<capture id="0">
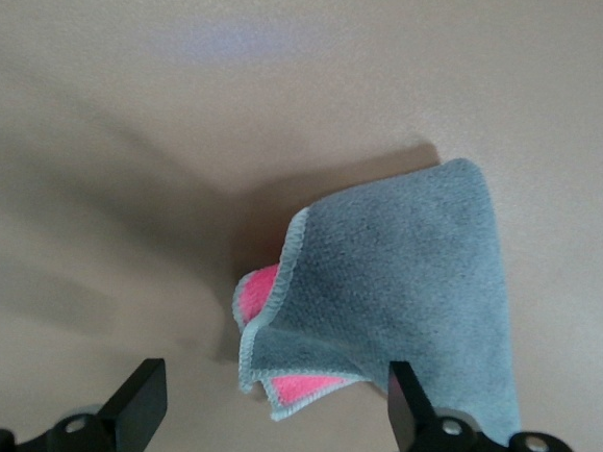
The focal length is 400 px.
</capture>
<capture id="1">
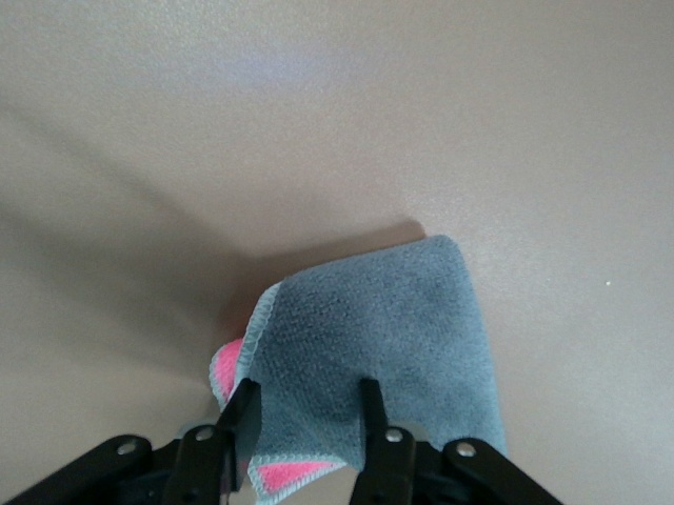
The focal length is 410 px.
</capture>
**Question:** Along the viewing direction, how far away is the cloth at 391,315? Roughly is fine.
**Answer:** approx. 0.16 metres

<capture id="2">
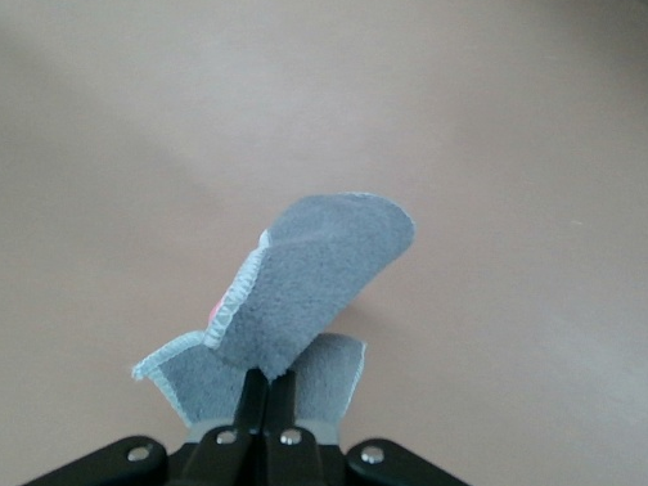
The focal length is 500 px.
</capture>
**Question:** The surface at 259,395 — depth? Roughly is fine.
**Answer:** approx. 0.14 metres

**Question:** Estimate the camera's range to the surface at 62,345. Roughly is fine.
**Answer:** approx. 0.50 metres

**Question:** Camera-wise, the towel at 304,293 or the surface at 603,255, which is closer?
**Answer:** the towel at 304,293

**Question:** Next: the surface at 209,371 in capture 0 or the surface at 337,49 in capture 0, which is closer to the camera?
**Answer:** the surface at 337,49 in capture 0

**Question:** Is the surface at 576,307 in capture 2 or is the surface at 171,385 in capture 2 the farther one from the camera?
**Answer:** the surface at 576,307 in capture 2

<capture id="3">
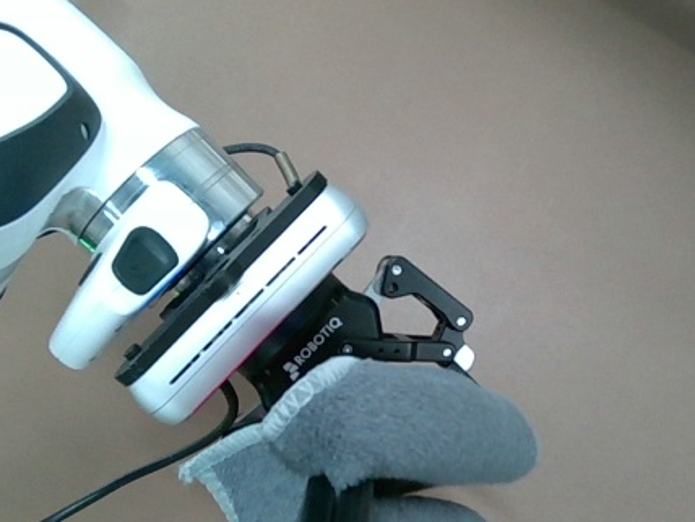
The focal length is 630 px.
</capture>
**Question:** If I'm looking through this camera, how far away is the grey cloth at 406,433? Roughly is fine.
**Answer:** approx. 0.17 metres

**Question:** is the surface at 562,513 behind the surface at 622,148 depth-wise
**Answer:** no

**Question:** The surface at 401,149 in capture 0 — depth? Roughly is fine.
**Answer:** approx. 0.17 metres

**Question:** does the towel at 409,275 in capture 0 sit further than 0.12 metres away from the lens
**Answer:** yes

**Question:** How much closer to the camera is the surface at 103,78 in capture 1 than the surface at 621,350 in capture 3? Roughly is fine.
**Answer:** 0.40 metres

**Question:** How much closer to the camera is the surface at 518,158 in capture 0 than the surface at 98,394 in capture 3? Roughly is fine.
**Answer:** 0.41 metres

